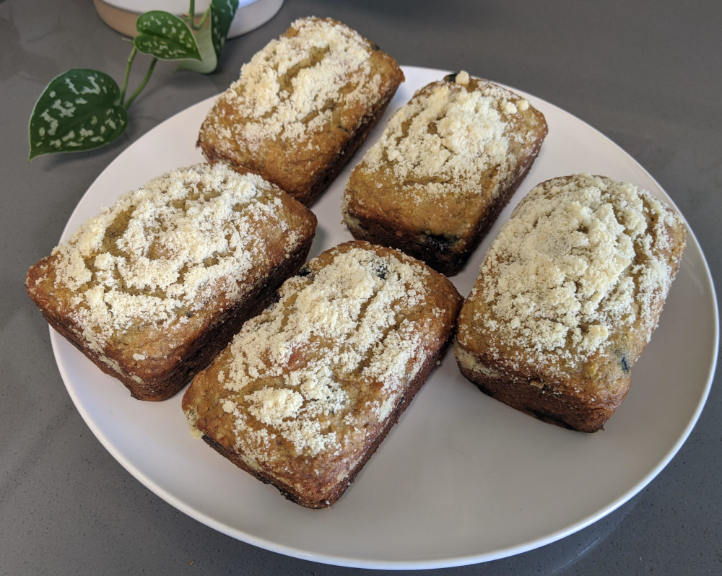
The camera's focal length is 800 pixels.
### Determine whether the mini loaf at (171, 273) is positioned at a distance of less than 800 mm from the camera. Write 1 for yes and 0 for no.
1

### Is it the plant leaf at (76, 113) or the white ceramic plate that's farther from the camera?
plant leaf

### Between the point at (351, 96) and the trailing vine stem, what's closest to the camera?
point at (351, 96)

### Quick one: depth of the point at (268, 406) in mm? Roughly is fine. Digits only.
309

